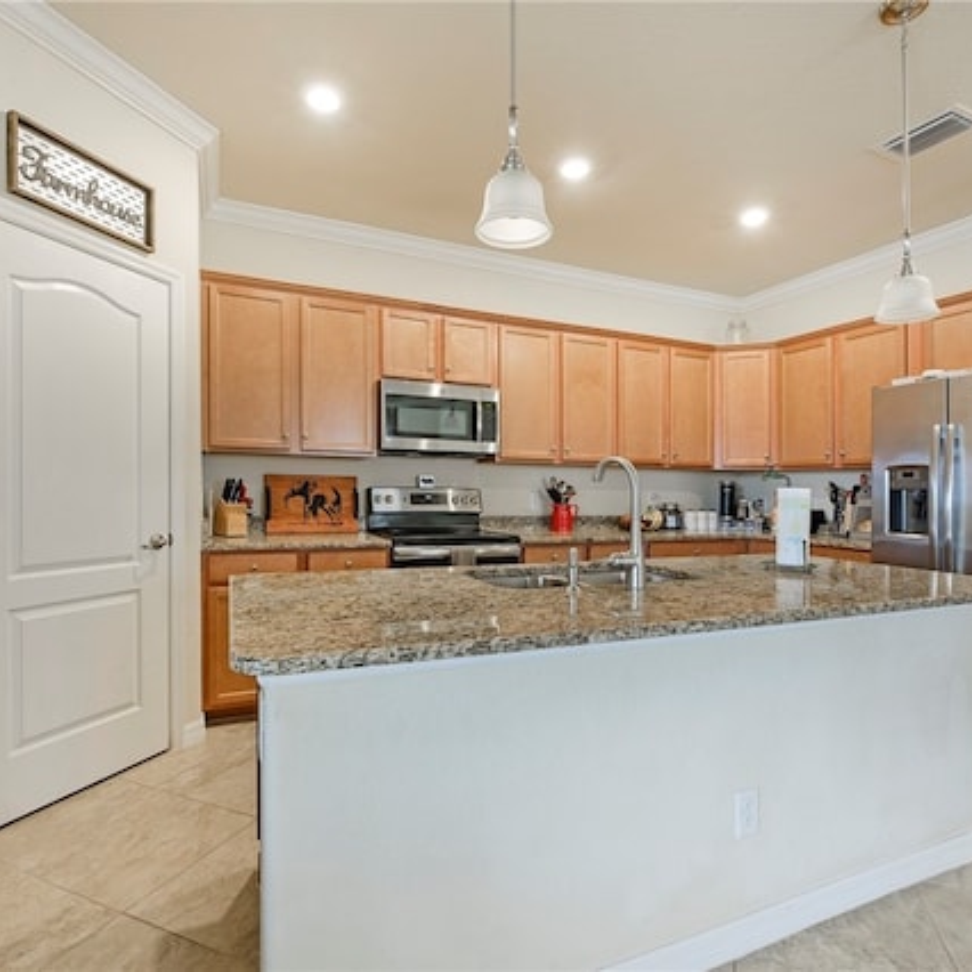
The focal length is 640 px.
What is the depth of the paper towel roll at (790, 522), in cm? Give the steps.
Endpoints: (793, 487), (791, 568)
Physical span ≈ 28.3 cm
Apparent span = √((793 - 791)² + (568 - 487)²) = 81 px
Depth = focal length · physical span / apparent span = 640 · 28.3 / 81 = 223.6 cm
